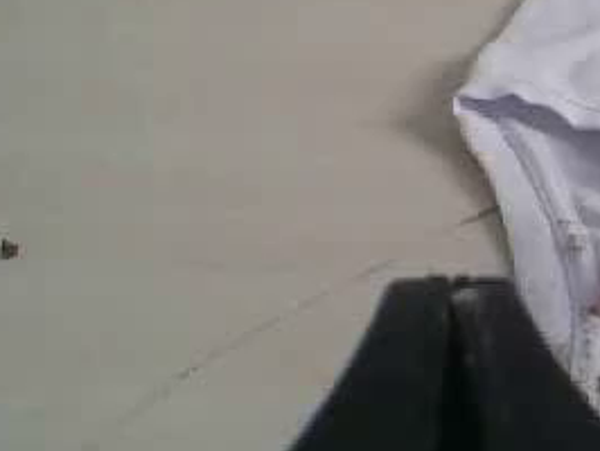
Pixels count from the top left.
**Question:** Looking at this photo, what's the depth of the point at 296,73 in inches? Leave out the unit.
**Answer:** 17.6

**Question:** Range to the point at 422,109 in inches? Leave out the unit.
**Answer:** 16.6

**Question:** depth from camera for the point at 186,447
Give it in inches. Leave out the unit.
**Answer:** 12.8

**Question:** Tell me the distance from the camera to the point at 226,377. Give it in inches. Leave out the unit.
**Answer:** 13.4

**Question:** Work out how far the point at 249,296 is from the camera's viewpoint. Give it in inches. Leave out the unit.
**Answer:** 14.2

